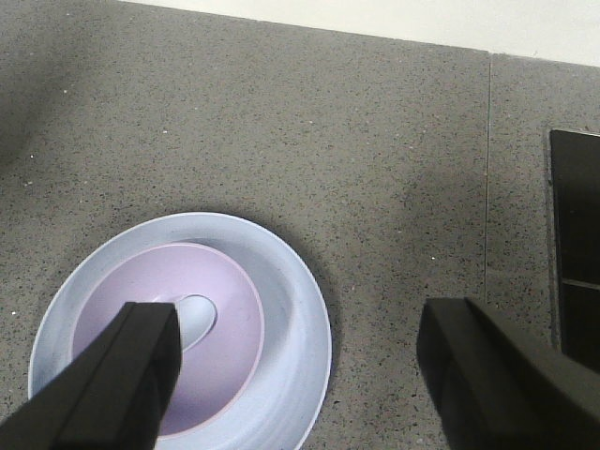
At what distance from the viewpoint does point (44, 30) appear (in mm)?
563

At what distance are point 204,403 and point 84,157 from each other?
11.01 inches

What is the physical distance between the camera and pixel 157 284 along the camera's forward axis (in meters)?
0.377

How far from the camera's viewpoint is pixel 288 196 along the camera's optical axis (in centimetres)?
44.7

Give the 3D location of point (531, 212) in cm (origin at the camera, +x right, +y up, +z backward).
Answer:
(21.6, -0.2, -44.0)

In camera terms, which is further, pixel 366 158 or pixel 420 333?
pixel 366 158

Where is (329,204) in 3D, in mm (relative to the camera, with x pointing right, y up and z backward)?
(28, 5, -442)

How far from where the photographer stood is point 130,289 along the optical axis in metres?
0.366

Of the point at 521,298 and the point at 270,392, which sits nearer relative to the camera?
the point at 270,392

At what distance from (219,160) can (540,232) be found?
311mm

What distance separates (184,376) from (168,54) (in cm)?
36.4

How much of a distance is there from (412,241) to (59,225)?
1.067ft

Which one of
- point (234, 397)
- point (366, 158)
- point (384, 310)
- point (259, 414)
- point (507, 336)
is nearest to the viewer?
point (507, 336)

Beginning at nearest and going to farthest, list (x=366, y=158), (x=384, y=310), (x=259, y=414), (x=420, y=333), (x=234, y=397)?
1. (x=420, y=333)
2. (x=234, y=397)
3. (x=259, y=414)
4. (x=384, y=310)
5. (x=366, y=158)

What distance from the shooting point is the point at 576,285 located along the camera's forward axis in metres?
0.399

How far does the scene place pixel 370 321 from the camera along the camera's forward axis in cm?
38.8

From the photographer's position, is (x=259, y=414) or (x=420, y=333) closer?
(x=420, y=333)

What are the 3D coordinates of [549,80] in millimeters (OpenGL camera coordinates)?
(276, 145, -520)

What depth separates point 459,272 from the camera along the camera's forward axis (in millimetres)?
410

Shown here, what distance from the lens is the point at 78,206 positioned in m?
0.442

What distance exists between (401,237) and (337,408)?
15.7cm

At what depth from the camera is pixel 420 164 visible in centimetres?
46.5

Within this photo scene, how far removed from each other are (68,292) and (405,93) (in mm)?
384
